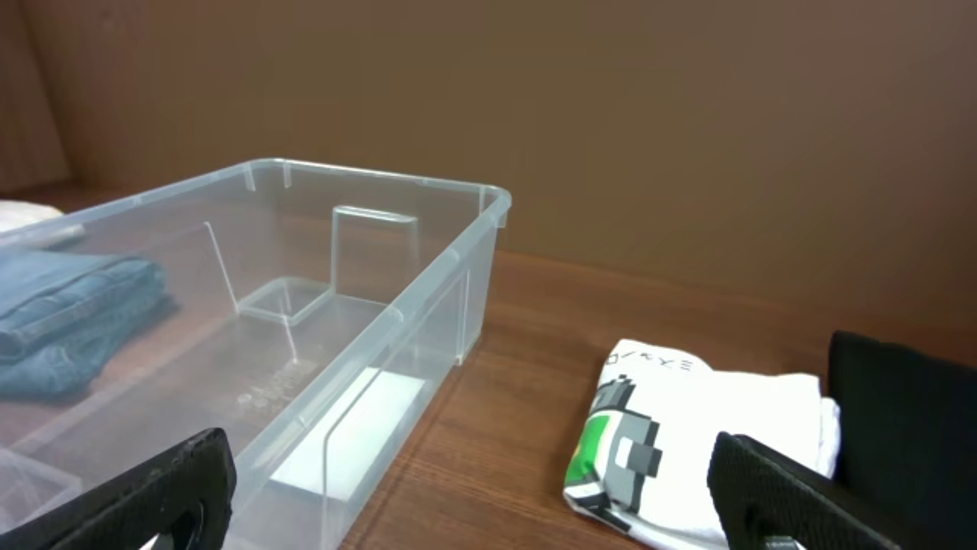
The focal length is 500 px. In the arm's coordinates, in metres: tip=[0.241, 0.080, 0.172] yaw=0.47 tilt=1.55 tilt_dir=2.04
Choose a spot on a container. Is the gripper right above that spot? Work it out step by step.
Container: pixel (296, 346)
Where the gripper would land: below the picture
Error right in the picture ≈ -0.158 m
Error up in the picture ≈ 0.293 m
Picture right, in the arm's axes = (cos(yaw), sin(yaw)) = (cos(0.47), sin(0.47)) = (0.892, 0.453)
Picture up, in the arm's axes = (-sin(yaw), cos(yaw)) = (-0.453, 0.892)
Move = error right × picture right + error up × picture up = -0.158 × (0.892, 0.453) + 0.293 × (-0.453, 0.892) = (-0.274, 0.190) m
Target = tip + move = (0.241, 0.080) + (-0.274, 0.190) = (-0.033, 0.270) m
Distance to move = √((-0.274)² + 0.190²) = 0.333 m
Lined up (within 0.02 m)? 0.333 ≥ 0.02, so no
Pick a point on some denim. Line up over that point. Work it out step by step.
Denim: pixel (80, 303)
Where the gripper would land: below the picture
Error right in the picture ≈ -0.291 m
Error up in the picture ≈ 0.238 m
Picture right, in the arm's axes = (cos(yaw), sin(yaw)) = (cos(0.47), sin(0.47)) = (0.892, 0.453)
Picture up, in the arm's axes = (-sin(yaw), cos(yaw)) = (-0.453, 0.892)
Move = error right × picture right + error up × picture up = -0.291 × (0.892, 0.453) + 0.238 × (-0.453, 0.892) = (-0.367, 0.080) m
Target = tip + move = (0.241, 0.080) + (-0.367, 0.080) = (-0.126, 0.160) m
Distance to move = √((-0.367)² + 0.080²) = 0.376 m
Lined up before moving (within 0.02 m)? 0.376 ≥ 0.02, so no
